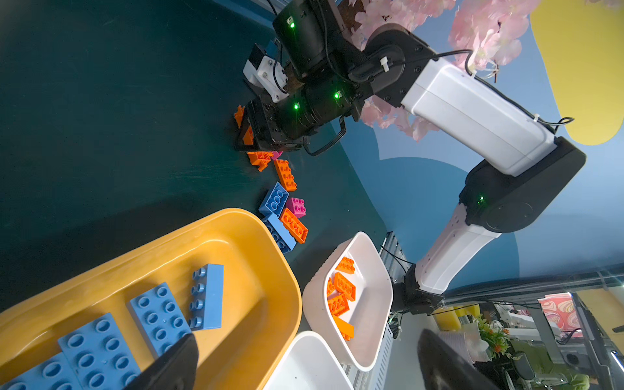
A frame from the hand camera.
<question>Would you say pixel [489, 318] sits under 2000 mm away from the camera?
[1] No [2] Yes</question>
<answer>2</answer>
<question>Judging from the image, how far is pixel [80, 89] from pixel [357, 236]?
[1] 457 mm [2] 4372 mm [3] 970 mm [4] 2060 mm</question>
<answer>1</answer>
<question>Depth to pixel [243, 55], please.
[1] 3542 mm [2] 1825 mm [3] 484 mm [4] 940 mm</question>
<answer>3</answer>
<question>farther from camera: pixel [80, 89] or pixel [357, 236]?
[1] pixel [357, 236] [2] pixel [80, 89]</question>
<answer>1</answer>
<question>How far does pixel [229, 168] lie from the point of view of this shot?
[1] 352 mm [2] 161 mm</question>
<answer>1</answer>
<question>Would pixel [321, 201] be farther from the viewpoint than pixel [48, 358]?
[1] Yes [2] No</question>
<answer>1</answer>
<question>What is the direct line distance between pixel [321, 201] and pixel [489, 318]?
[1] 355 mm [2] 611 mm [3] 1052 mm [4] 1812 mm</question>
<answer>3</answer>
